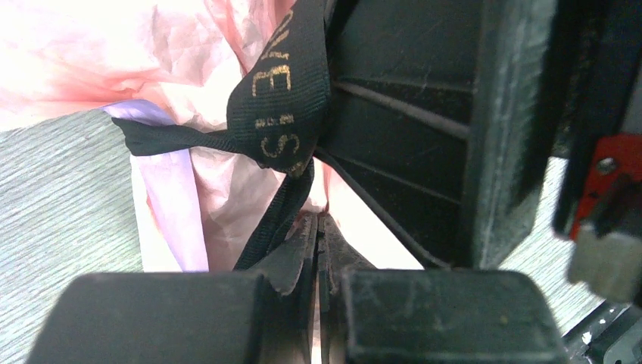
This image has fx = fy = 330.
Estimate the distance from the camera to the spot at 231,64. The spot at 231,64 sits about 131 mm away.
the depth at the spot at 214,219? It's 131 mm away.
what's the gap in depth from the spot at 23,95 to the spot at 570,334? 95 mm farther.
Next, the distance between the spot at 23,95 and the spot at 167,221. About 68 mm apart.
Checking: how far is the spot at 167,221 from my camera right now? Approximately 130 mm.
